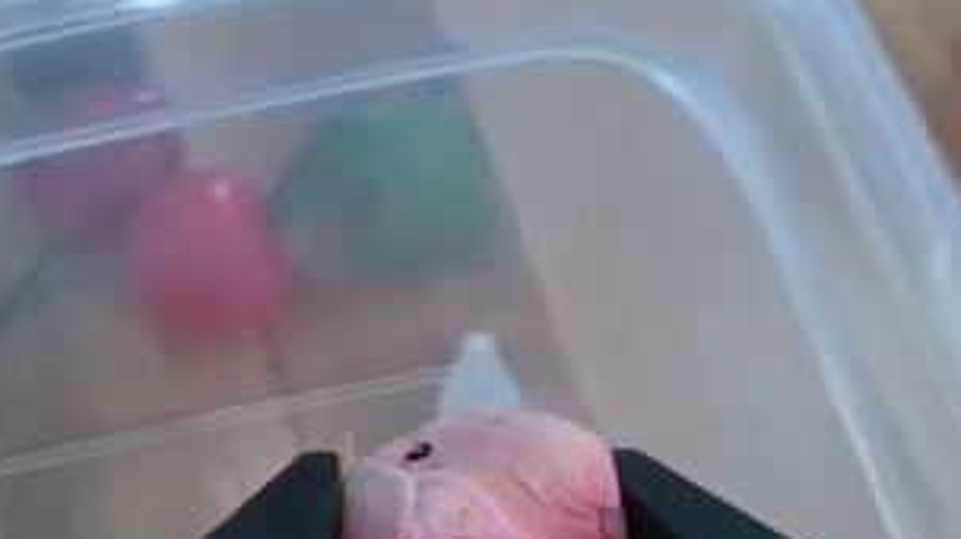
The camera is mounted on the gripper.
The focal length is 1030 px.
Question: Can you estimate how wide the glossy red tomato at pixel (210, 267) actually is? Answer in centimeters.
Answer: Probably around 2.5 centimeters.

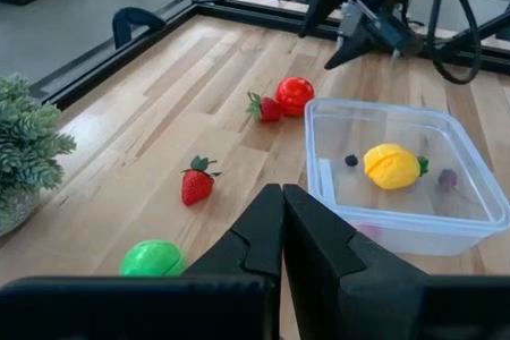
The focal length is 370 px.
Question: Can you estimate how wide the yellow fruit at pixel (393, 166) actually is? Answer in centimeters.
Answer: Probably around 5.9 centimeters.

